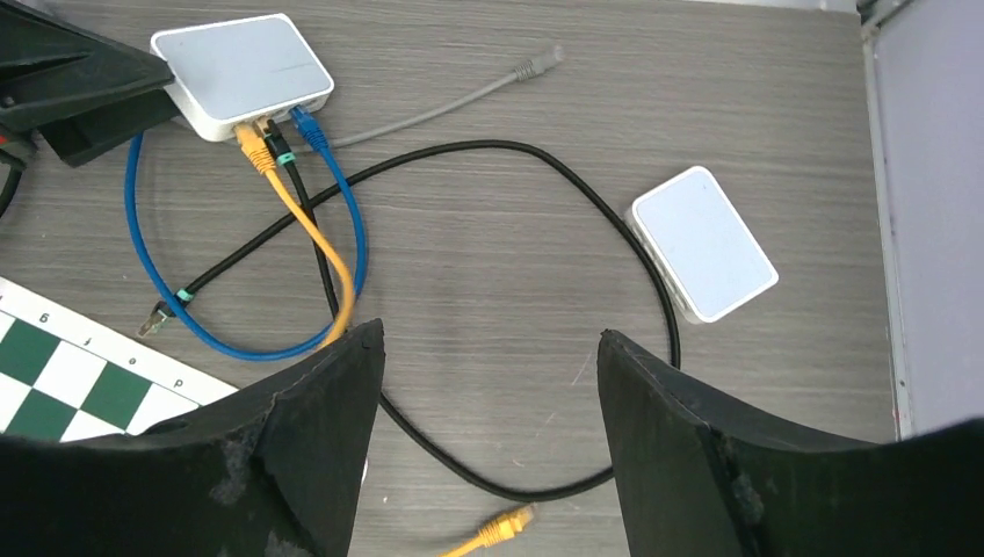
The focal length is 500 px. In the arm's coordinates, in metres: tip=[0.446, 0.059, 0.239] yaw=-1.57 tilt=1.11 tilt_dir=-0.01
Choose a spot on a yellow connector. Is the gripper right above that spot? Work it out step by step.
Yellow connector: at (500, 530)
Where the gripper would land: (482, 371)
Offset right in the image ≈ 0.013 m
Offset up in the image ≈ -0.108 m
Image right, in the arm's axes = (cos(yaw), sin(yaw)) = (cos(-1.57), sin(-1.57)) = (0.001, -1.000)
Image up, in the arm's axes = (-sin(yaw), cos(yaw)) = (1.000, 0.001)
Move = offset right * image right + offset up * image up = 0.013 * (0.001, -1.000) + (-0.108) * (1.000, 0.001) = (-0.108, -0.013) m
Goal = tip + move = (0.446, 0.059) + (-0.108, -0.013) = (0.338, 0.046) m
Distance to move = sqrt((-0.108)^2 + (-0.013)^2) = 0.109 m
Lined up (within 0.02 m)? 0.109 >= 0.02, so no
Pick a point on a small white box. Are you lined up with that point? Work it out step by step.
Small white box: at (685, 221)
Where the gripper would land: (482, 371)
Offset right in the image ≈ 0.148 m
Offset up in the image ≈ 0.109 m
Image right, in the arm's axes = (cos(yaw), sin(yaw)) = (cos(-1.57), sin(-1.57)) = (0.001, -1.000)
Image up, in the arm's axes = (-sin(yaw), cos(yaw)) = (1.000, 0.001)
Move = offset right * image right + offset up * image up = 0.148 * (0.001, -1.000) + 0.109 * (1.000, 0.001) = (0.109, -0.148) m
Goal = tip + move = (0.446, 0.059) + (0.109, -0.148) = (0.555, -0.089) m
Distance to move = sqrt(0.109^2 + (-0.148)^2) = 0.184 m
Lined up (within 0.02 m)? 0.184 >= 0.02, so no
